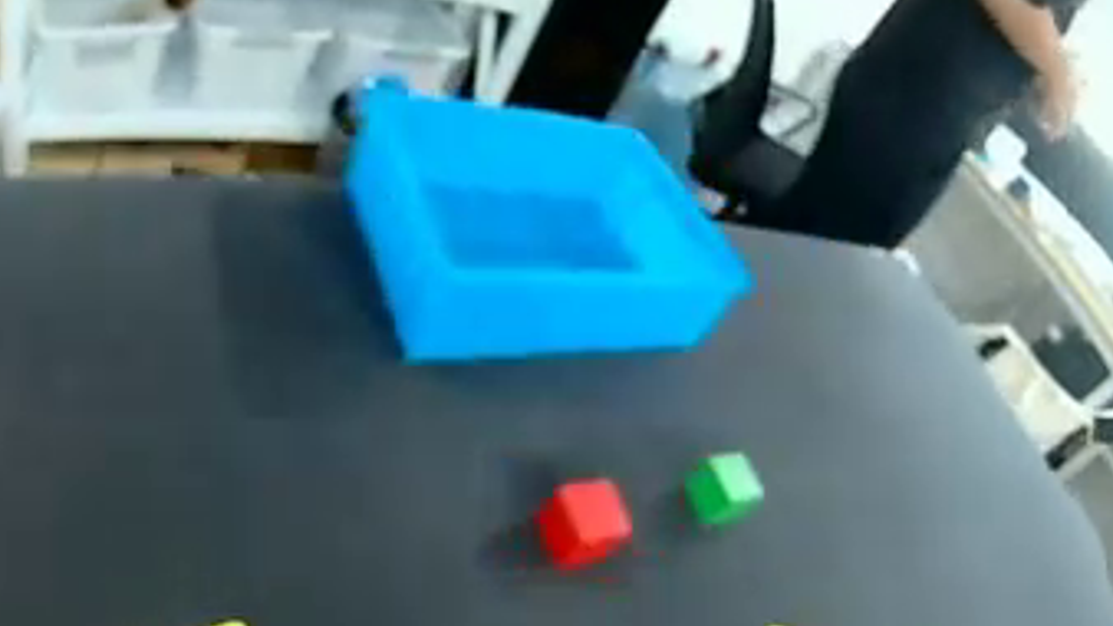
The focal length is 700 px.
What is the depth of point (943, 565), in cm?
45.3
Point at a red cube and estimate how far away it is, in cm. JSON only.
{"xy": [581, 522], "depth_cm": 31.8}
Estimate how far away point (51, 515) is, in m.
0.24
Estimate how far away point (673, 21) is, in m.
2.13
